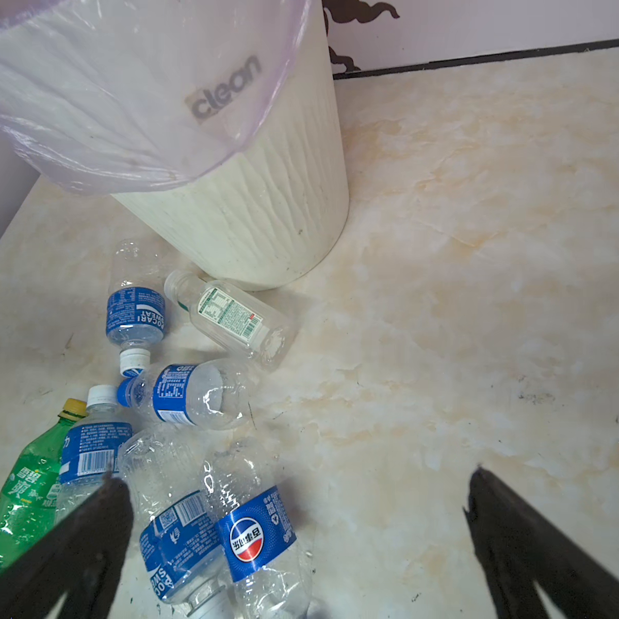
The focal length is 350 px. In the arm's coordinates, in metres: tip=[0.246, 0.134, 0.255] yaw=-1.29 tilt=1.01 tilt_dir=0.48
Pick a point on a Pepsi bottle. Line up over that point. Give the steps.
Pepsi bottle: pixel (256, 530)
Spot straight below the gripper: (380, 498)
Error right in the image: about -0.090 m
Error up in the image: about -0.019 m
Image right, in the arm's axes = (cos(yaw), sin(yaw)) = (cos(-1.29), sin(-1.29)) = (0.277, -0.961)
Image up, in the arm's axes = (-sin(yaw), cos(yaw)) = (0.961, 0.277)
Move = error right * image right + error up * image up = -0.090 * (0.277, -0.961) + (-0.019) * (0.961, 0.277) = (-0.043, 0.081) m
Target = tip + move = (0.246, 0.134) + (-0.043, 0.081) = (0.203, 0.215) m
Distance to move = sqrt((-0.043)^2 + 0.081^2) = 0.092 m
Lined up before moving (within 0.02 m)? 0.092 >= 0.02, so no
